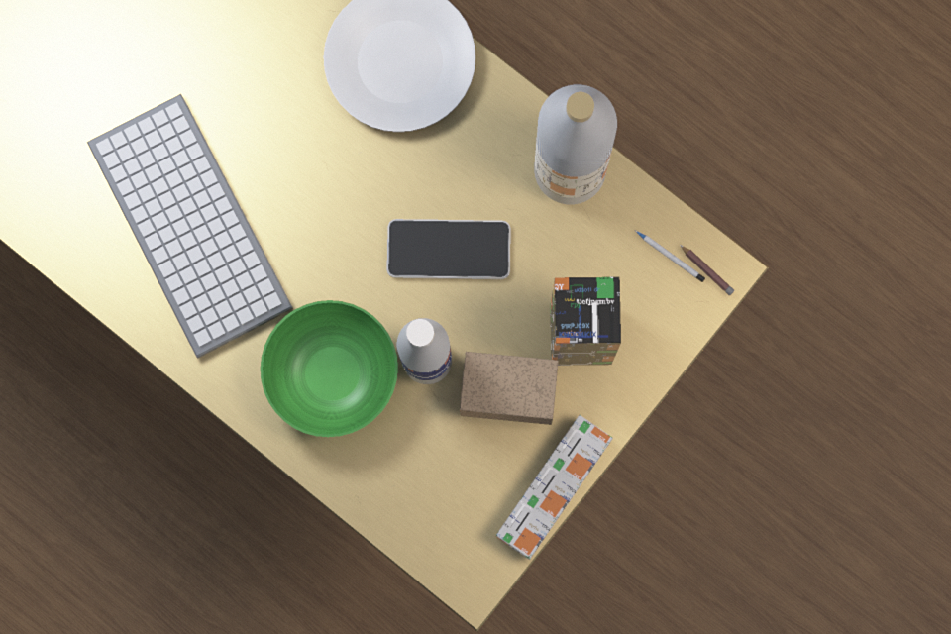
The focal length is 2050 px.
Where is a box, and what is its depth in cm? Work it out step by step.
Pixel: (585, 320)
Endpoints: (551, 321), (620, 321)
Size in pixels = 620 - 551 = 69 px
Real size ≈ 7.7 cm
Distance = focal length · real size / size in pixels = 2050 · 7.7 / 69 = 228.8 cm
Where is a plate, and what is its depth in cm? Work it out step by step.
Pixel: (399, 61)
Endpoints: (324, 65), (474, 65)
Size in pixels = 474 - 324 = 150 px
Real size ≈ 18.3 cm
Distance = focal length · real size / size in pixels = 2050 · 18.3 / 150 = 250.1 cm
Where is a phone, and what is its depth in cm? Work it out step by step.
Pixel: (449, 249)
Endpoints: (387, 248), (509, 250)
Size in pixels = √((509 - 387)² + (250 - 248)²) = 122 px
Real size ≈ 14.8 cm
Distance = focal length · real size / size in pixels = 2050 · 14.8 / 122 = 248.7 cm
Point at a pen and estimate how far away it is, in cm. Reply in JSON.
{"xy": [672, 257], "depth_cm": 248.5}
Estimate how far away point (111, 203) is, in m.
2.509
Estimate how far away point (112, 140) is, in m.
2.504
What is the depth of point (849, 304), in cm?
322.1
